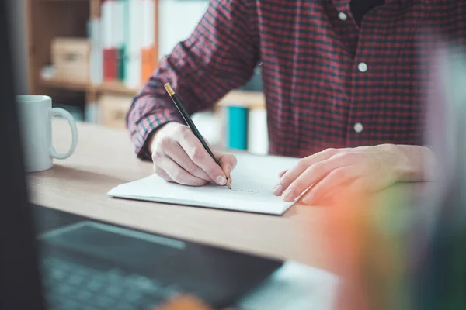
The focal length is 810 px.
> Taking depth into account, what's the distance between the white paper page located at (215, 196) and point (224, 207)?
4.1 cm
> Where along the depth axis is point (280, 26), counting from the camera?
151.6 cm
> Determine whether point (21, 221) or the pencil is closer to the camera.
Point (21, 221)
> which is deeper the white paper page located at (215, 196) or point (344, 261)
The white paper page located at (215, 196)
